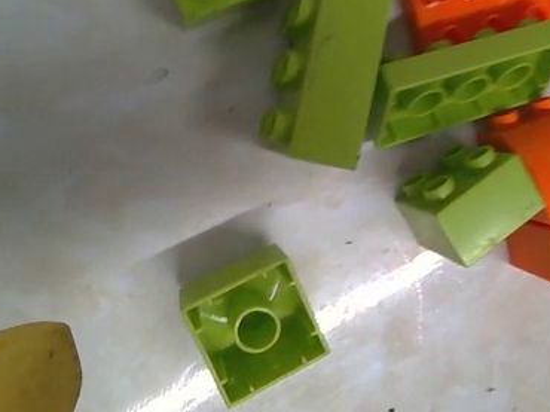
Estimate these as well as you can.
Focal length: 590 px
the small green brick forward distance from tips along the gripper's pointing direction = 2 inches
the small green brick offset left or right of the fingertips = Left by 1 inch
